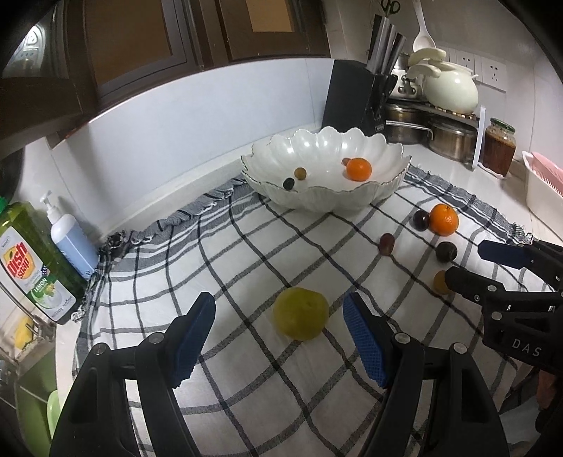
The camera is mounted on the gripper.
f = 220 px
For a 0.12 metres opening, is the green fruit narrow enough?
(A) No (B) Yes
B
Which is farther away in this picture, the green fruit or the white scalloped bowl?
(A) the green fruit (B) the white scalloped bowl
B
